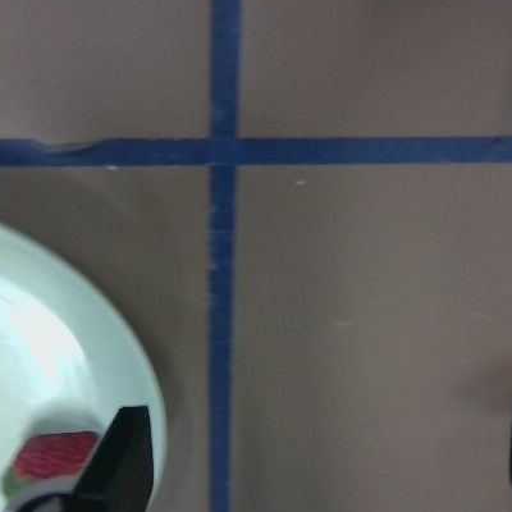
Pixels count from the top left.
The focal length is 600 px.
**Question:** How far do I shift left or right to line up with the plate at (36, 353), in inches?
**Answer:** 4.2 in to the left, more or less.

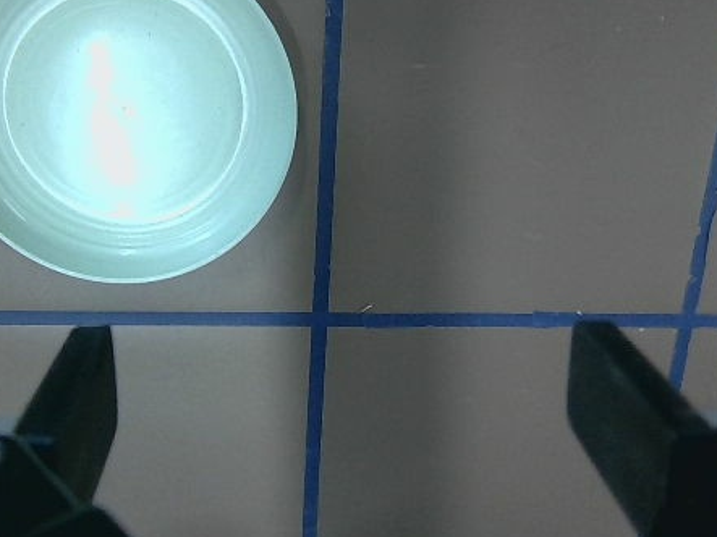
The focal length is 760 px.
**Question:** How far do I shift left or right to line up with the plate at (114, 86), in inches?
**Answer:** 4.5 in to the left, more or less.

